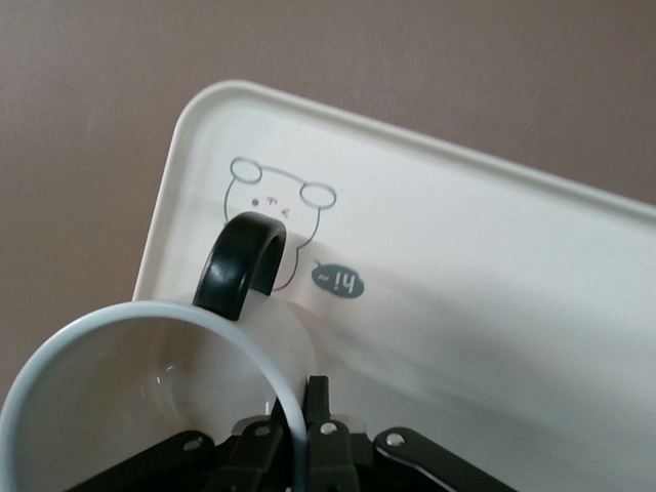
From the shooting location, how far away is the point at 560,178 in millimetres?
179

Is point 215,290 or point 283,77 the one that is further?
point 283,77

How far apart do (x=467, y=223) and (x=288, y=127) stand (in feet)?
0.331

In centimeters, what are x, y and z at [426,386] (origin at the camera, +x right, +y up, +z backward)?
(4.9, -6.9, -20.1)

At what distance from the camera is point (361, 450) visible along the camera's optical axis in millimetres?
114

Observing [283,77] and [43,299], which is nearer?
[283,77]

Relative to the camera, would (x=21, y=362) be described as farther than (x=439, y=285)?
Yes

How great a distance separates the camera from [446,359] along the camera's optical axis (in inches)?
7.79

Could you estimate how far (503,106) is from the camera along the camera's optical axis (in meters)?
0.182

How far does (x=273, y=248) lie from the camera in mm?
175

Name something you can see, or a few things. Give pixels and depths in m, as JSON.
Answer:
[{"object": "black loop handle", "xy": [232, 264], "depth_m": 0.135}]

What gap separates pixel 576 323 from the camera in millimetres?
184

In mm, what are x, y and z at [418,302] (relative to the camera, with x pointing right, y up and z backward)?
(44, -26, -198)

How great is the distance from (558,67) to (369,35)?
0.087 meters

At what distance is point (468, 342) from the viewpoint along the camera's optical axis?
195 mm

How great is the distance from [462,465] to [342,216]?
12.7cm

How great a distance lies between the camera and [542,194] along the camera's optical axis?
0.595 feet
